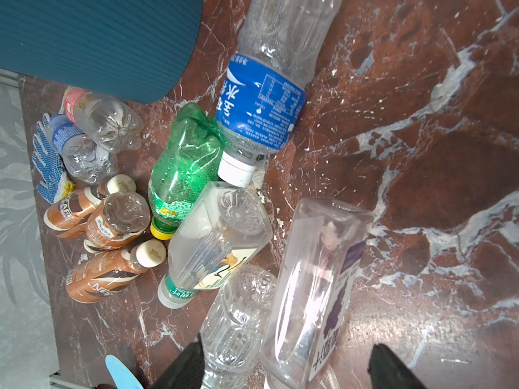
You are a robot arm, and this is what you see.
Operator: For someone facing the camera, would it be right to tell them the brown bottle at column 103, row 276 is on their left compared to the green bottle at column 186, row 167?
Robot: no
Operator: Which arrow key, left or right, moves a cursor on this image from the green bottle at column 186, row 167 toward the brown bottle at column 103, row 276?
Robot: left
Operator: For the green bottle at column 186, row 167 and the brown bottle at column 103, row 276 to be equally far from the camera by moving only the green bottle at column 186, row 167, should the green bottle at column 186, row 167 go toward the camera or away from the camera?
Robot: away from the camera
